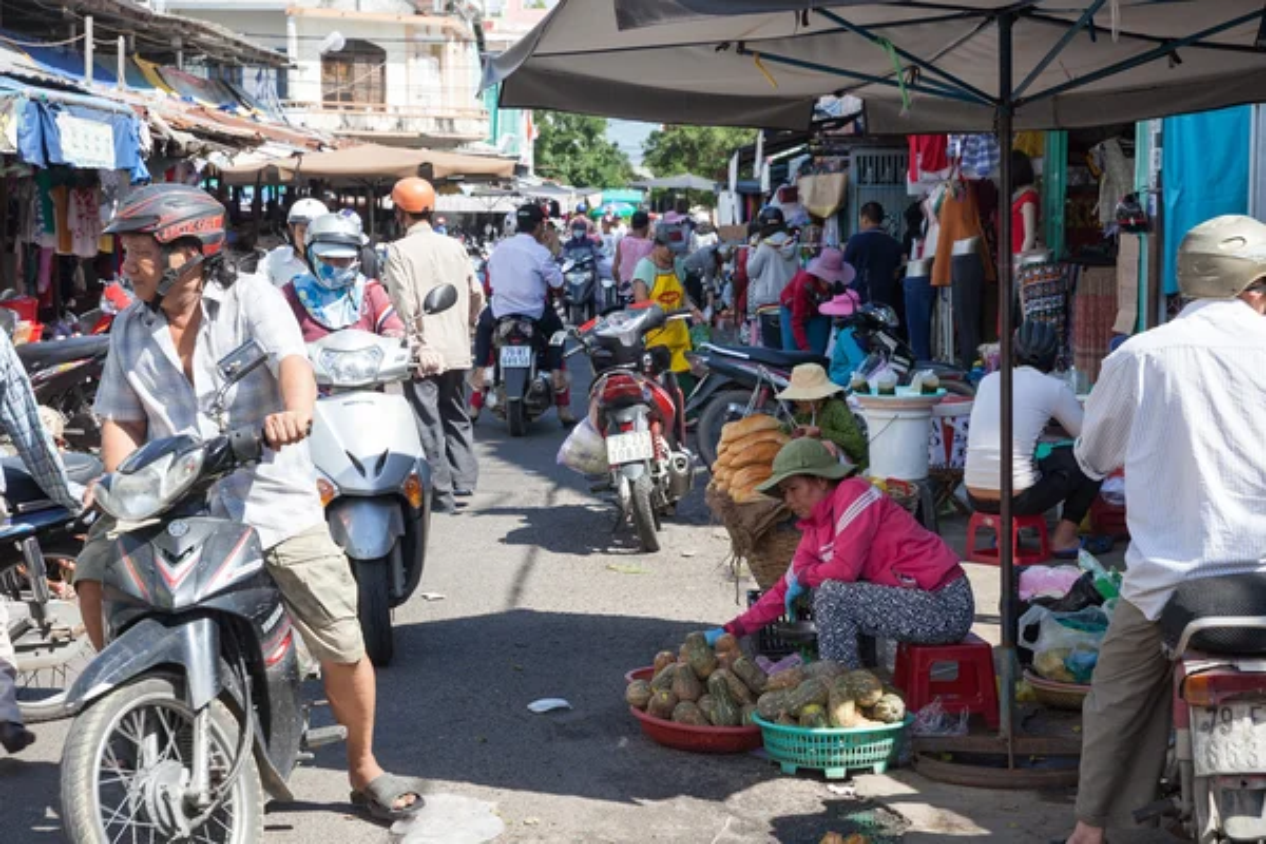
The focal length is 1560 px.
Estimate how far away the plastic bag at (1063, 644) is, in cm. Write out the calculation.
Edge pixels: (1018, 634), (1105, 634)
Physical span ≈ 33.2 cm
Span in pixels = 1105 - 1018 = 87 px
Depth = focal length · physical span / span in pixels = 1560 · 33.2 / 87 = 595.3 cm
